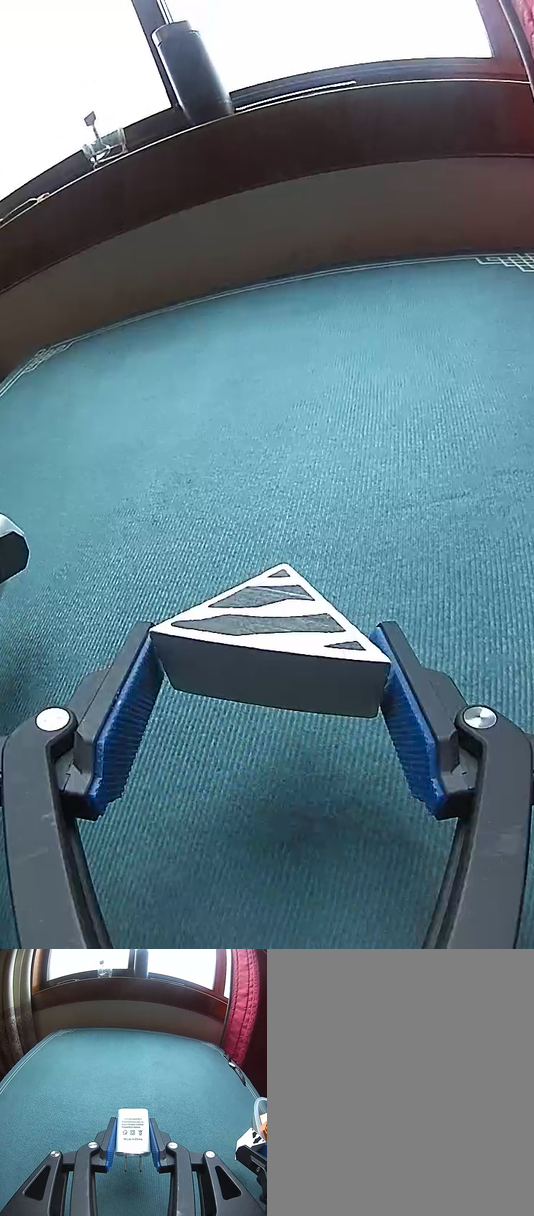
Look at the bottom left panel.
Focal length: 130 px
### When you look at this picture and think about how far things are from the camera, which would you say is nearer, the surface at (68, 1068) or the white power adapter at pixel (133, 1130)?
white power adapter at pixel (133, 1130)

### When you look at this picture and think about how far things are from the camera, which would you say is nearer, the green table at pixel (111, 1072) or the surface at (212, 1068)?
green table at pixel (111, 1072)

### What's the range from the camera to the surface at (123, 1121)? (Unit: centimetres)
10.6

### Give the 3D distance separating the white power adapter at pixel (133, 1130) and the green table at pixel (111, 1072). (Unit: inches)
7.0

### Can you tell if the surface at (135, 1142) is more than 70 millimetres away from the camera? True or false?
True.

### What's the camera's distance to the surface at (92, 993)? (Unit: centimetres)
43.7

